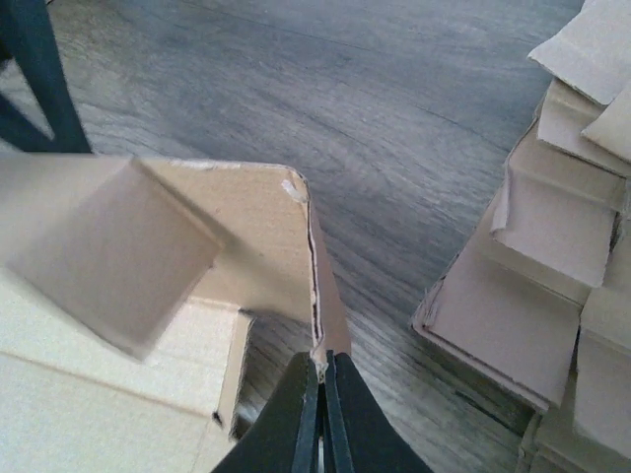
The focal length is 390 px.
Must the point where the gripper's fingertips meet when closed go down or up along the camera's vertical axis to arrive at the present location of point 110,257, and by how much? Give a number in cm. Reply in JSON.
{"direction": "up", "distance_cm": 2.9}

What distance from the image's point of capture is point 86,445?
18.2 centimetres

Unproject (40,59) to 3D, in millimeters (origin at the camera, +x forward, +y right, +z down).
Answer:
(150, -108, -70)

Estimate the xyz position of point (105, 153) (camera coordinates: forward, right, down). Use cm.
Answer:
(29.9, -16.3, -6.5)

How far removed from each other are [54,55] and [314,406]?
172mm

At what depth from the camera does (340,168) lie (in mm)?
244

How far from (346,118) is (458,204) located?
9.9 centimetres

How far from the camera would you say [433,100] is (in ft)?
0.840

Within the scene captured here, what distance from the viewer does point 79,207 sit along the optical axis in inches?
4.02

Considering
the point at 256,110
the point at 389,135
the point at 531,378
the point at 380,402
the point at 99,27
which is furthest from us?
the point at 99,27

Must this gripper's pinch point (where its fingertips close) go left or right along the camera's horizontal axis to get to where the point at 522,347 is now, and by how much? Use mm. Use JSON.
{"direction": "right", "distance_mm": 81}

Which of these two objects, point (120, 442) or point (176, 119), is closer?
point (120, 442)

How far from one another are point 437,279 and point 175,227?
13.3 centimetres

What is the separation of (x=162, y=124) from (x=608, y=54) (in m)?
0.295

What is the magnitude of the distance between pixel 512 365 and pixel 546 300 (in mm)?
44

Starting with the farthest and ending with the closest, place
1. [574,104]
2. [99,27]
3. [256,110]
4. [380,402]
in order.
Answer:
1. [99,27]
2. [256,110]
3. [574,104]
4. [380,402]

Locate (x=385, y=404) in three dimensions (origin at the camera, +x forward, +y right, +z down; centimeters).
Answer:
(17.3, 3.3, 7.6)

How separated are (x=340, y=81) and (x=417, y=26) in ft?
0.259

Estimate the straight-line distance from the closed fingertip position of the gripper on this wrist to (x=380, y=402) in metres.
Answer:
0.094

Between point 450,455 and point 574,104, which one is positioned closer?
point 450,455

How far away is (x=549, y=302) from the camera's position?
0.559ft

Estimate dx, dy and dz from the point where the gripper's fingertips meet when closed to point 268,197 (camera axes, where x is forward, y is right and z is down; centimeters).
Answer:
(1.5, -1.4, -4.6)

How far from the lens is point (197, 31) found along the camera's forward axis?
358mm

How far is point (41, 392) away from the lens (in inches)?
7.89

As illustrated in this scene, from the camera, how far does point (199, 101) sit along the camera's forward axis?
0.306 m

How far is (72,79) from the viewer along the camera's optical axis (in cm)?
36.1
